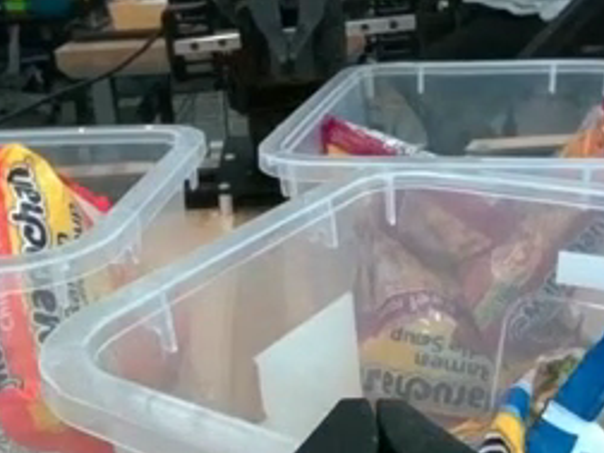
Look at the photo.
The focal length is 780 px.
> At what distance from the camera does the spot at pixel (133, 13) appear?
approx. 227.3 cm
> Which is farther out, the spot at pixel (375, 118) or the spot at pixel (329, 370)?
the spot at pixel (375, 118)
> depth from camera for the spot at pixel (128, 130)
approx. 40.9 cm
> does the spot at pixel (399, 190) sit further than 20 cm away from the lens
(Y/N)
Y
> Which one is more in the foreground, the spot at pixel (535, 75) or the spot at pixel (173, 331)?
the spot at pixel (173, 331)
